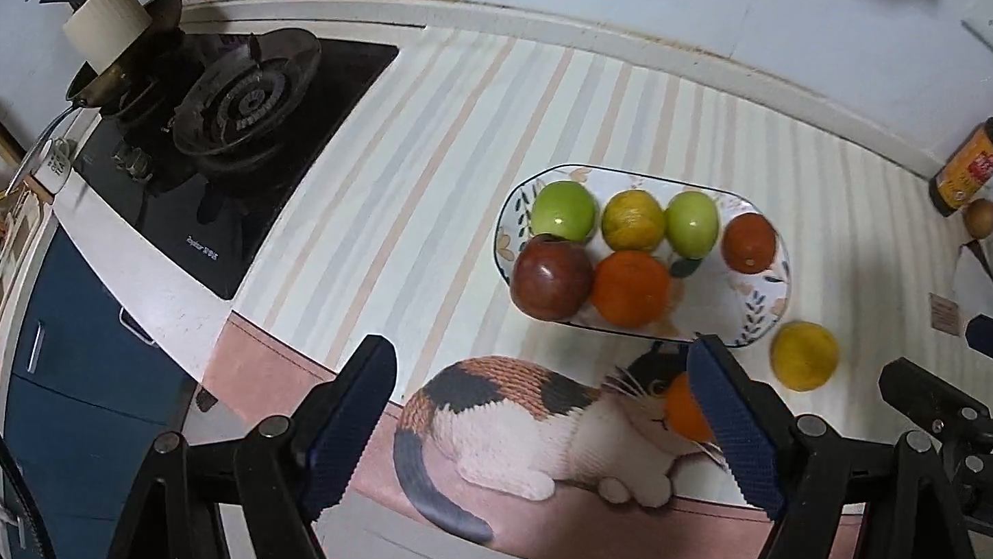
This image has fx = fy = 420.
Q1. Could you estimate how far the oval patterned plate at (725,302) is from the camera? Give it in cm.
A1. 35.6 centimetres

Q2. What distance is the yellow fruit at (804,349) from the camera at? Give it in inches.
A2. 11.4 inches

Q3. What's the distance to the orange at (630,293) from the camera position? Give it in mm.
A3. 310 millimetres

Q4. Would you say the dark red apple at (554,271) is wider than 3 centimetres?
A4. yes

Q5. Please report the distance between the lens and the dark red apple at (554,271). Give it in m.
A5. 0.292 metres

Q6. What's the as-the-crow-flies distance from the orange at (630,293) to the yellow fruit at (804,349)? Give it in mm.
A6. 163 millimetres

